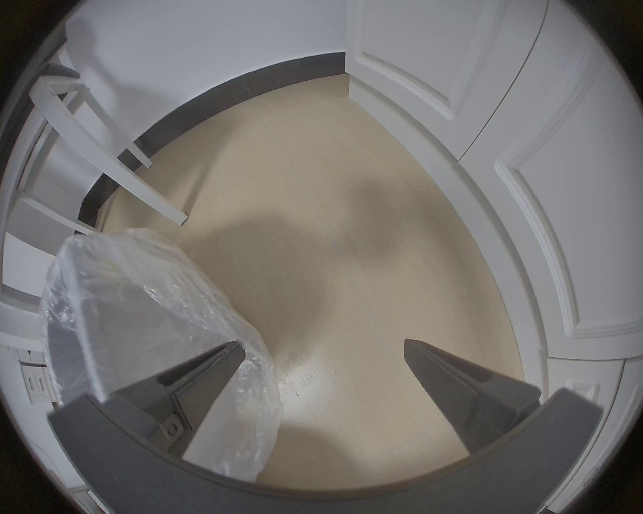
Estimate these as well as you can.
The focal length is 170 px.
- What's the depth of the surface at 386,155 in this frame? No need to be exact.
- 14 in.
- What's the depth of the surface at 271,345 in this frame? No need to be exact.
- 10 in.
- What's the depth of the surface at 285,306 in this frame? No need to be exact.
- 11 in.
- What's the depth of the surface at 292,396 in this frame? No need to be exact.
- 9 in.
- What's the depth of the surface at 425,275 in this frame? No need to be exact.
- 11 in.
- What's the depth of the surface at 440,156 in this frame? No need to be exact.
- 10 in.
